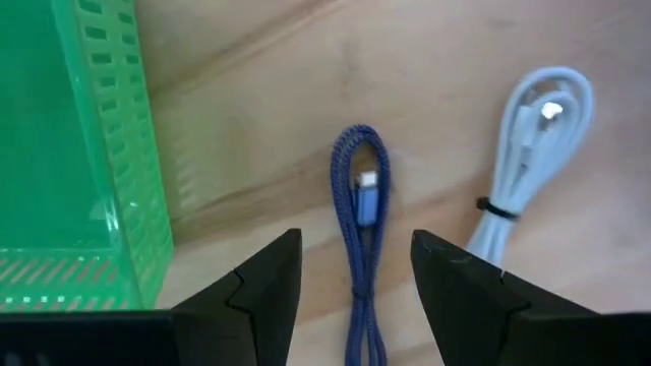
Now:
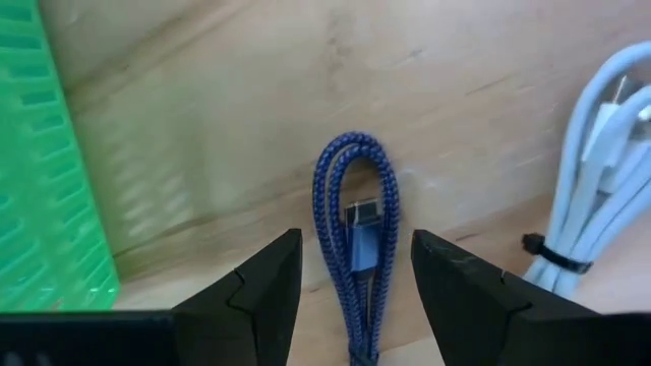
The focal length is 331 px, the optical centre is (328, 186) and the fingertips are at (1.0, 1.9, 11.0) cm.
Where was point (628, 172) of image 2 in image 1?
[539, 151]
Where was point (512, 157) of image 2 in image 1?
[466, 141]
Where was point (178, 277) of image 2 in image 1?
[219, 239]
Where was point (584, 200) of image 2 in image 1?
[513, 171]
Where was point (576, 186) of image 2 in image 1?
[507, 161]
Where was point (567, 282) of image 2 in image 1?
[506, 229]
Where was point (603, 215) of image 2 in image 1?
[526, 180]
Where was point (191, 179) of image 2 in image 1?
[236, 160]
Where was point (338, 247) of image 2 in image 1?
[348, 208]
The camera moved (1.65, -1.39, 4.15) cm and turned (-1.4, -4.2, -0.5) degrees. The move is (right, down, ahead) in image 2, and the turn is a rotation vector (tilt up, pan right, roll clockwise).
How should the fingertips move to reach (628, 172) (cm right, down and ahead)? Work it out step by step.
Same point in image 1: (539, 151)
Lens distortion: small
Corrected for the turn = (539, 151) rotated by (1.4, 4.2, 0.5) degrees = (576, 143)
Shift in x = 576 − 628 = -52 px
Pixels from centre = 576 − 328 = 248 px
Depth = (focal length × move right − pixels from centre × move ahead) ÷ shift = (331 × 1.65 − 248 × 4.15) ÷ (-52) = (546.15 − 1029.2) ÷ (-52) = -483.05 ÷ (-52) = 9.3 cm
Right of the camera ≈ 8.6 cm
Down from the camera ≈ -0.4 cm
From the fingertips = (right, down, depth) − fingertips = (8.6, -0.4, 9.3) − (1.0, 1.9, 11.0) = (7.6, -2.3, -1.7) cm
Would the fingertips close on that exact spot? no
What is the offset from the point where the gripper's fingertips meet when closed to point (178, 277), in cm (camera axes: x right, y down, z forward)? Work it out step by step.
Same point in image 1: (219, 239)
Lens distortion: small
Corrected for the turn = (219, 239) rotated by (1.4, 4.2, 0.5) degrees = (245, 229)
Shift in x = 245 − 178 = 67 px
Pixels from centre = 245 − 328 = -83 px
Depth = (focal length × move right − pixels from centre × move ahead) ÷ shift = (331 × 1.65 − (-83) × 4.15) ÷ 67 = (546.15 − (-344.45)) ÷ 67 = 890.6 ÷ 67 = 13.3 cm
Right of the camera = (x − centre x) × depth ÷ focal length = (178 − 328) × 13.3 ÷ 331 = -6.0 cm
Down from the camera = (y − centre y) × depth ÷ focal length = (277 − 186) × 13.3 ÷ 331 = 3.7 cm
From the fingertips = (right, down, depth) − fingertips = (-6.0, 3.7, 13.3) − (1.0, 1.9, 11.0) = (-7.0, 1.8, 2.3) cm
Would the fingertips close on that exact spot? no
